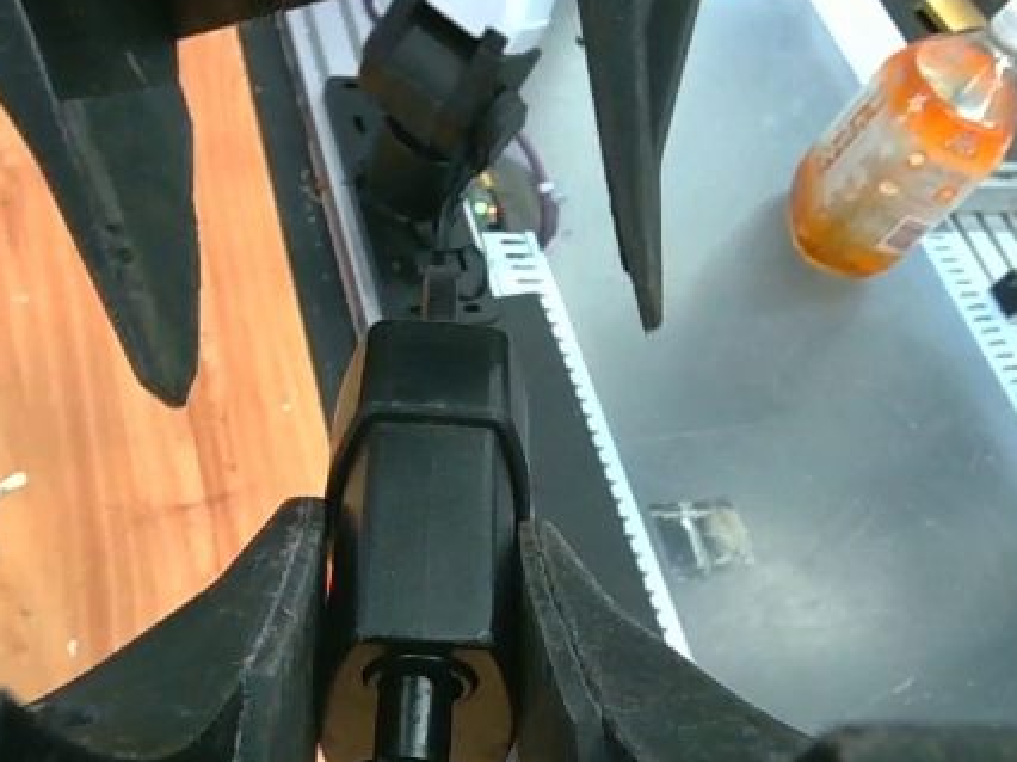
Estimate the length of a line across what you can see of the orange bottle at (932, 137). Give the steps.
Physical size ~ 9.2 cm
Opposite edges: (874, 79), (977, 182)
Size in the image = sqrt((977 - 874)**2 + (182 - 79)**2) = 146 px
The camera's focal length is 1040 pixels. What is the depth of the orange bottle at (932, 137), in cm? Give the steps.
Depth = focal length * physical size / size in the image = 1040 * 9.2 / 146 = 65.5 cm
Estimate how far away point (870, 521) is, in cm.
63.1
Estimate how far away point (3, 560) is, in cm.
46.3
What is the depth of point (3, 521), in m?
0.471
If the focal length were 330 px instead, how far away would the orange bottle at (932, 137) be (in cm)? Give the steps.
Depth = focal length * physical size / size in the image = 330 * 9.2 / 146 = 20.8 cm
